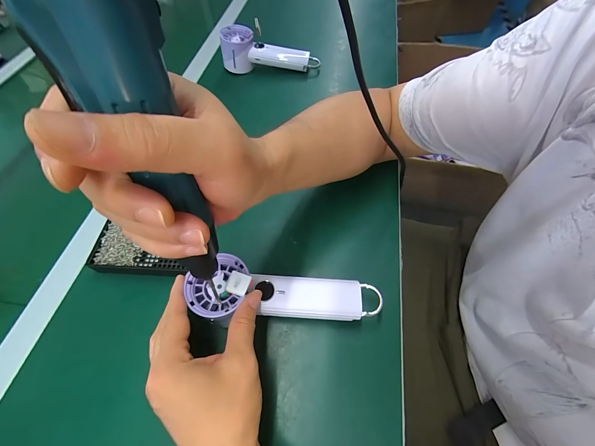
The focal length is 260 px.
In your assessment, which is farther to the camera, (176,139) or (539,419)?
(539,419)

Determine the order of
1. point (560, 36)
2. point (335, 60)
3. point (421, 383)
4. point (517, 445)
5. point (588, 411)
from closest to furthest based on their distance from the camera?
point (560, 36)
point (588, 411)
point (517, 445)
point (421, 383)
point (335, 60)

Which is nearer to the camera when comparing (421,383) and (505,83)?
(505,83)

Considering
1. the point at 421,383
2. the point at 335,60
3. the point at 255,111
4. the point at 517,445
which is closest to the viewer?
the point at 517,445

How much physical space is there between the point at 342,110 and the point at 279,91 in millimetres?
283

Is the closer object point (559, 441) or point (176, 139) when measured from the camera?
point (176, 139)

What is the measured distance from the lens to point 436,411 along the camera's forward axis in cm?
36.6

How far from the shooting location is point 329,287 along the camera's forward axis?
26.8 cm

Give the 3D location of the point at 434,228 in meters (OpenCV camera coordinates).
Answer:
(0.282, 0.012, 0.532)

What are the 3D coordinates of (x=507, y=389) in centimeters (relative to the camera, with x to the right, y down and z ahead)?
(22.2, 17.5, 27.2)

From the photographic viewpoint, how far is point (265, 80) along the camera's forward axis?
51.9cm

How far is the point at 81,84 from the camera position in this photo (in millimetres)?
97

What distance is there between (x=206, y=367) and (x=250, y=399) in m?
0.04

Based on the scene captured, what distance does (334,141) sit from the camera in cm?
26.5

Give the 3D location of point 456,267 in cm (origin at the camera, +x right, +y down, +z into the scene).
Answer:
(26.2, 7.3, 42.5)

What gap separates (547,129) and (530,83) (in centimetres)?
3.9

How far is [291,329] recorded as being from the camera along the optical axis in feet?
0.93

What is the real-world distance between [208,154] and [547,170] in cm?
26.8

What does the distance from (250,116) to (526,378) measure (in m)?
0.53

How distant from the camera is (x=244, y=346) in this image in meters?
0.21

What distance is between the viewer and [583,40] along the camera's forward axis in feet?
0.55

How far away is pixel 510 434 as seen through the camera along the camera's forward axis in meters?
0.32

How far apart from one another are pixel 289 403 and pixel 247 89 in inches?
20.35
